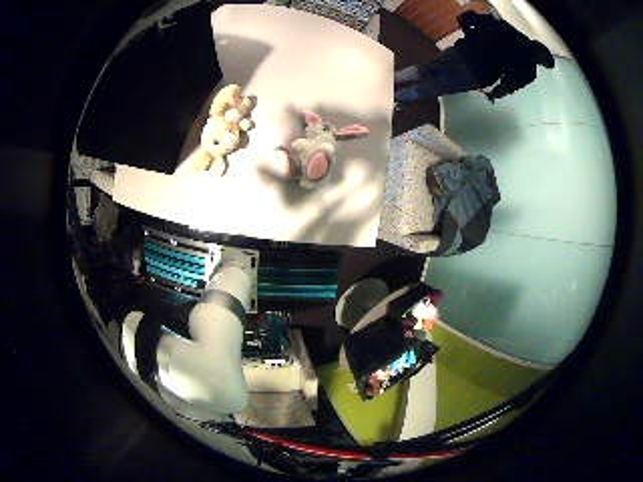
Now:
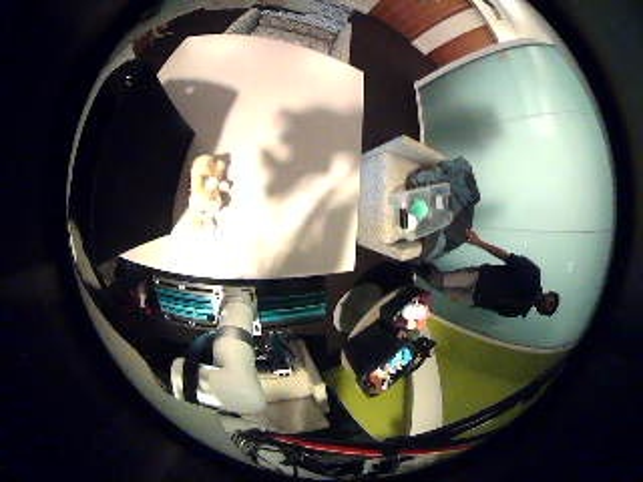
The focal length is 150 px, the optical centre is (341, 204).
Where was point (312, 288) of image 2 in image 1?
[324, 263]
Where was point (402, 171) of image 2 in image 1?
[424, 162]
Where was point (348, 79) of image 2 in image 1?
[380, 57]
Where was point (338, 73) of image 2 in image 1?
[370, 50]
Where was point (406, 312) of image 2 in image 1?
[417, 310]
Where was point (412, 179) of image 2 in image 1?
[434, 171]
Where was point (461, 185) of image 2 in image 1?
[482, 183]
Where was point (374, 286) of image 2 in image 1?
[381, 282]
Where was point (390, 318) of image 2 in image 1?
[399, 315]
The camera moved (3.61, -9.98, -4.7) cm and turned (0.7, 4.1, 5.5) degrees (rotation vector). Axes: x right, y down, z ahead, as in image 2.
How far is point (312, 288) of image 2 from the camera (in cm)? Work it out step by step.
In image 1: (324, 263)
Lens distortion: too large to triangulate
Estimated depth: about 46.2 cm
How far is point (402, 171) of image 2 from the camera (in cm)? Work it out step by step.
In image 1: (424, 162)
Lens distortion: too large to triangulate
Estimated depth: about 108.6 cm
